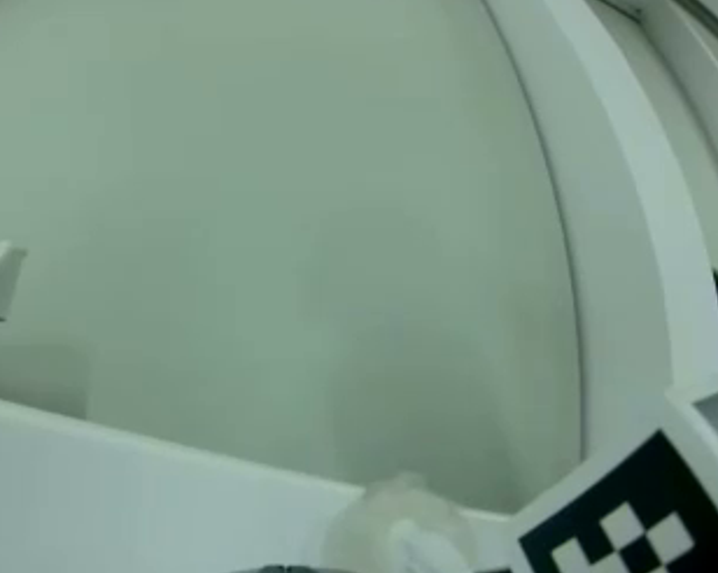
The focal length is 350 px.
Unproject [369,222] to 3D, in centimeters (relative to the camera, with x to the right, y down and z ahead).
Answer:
(1.7, -9.8, 55.8)

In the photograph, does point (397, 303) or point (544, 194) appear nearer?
point (397, 303)

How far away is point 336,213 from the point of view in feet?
1.79

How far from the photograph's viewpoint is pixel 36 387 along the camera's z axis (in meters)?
0.32

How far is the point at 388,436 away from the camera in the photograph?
43.8 centimetres

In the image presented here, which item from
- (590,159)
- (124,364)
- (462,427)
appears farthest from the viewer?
(590,159)

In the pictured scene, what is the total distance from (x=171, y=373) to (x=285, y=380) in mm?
145

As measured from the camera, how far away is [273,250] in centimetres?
49.1

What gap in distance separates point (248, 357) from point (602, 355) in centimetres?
56.7

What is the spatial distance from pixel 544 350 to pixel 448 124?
1.497 feet

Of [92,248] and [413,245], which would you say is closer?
[92,248]

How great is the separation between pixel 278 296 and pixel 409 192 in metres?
0.29

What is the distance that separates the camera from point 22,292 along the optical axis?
35.7 cm

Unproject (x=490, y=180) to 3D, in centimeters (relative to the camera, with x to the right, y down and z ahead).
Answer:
(24.6, -20.4, 68.0)

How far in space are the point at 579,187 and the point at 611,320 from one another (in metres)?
0.26

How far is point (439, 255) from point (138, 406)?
1.595 ft

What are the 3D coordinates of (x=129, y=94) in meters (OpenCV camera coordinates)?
(-0.372, -0.360, 0.532)

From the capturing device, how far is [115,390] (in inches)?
13.85

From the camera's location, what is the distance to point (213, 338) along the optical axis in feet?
1.37

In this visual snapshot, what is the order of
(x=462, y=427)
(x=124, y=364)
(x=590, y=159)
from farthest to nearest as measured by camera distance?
1. (x=590, y=159)
2. (x=462, y=427)
3. (x=124, y=364)

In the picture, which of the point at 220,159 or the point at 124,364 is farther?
the point at 220,159

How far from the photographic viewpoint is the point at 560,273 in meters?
0.65

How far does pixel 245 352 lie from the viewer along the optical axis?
16.64 inches
